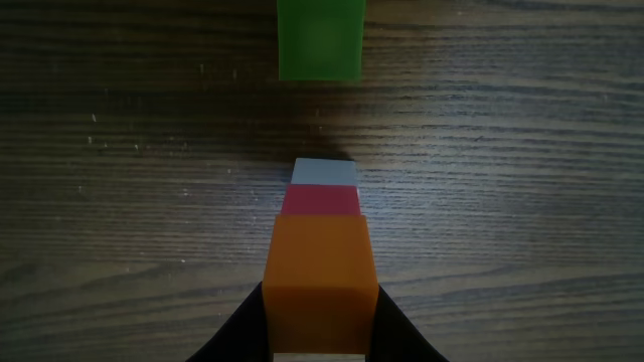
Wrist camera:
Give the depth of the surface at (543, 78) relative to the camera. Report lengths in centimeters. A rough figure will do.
~13 cm

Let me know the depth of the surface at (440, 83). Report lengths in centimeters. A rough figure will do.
~13 cm

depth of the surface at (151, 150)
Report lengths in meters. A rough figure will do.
~0.14 m

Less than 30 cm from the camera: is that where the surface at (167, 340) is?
yes

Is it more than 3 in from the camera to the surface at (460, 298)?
yes

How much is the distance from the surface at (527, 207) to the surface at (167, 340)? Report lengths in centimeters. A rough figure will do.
~21 cm

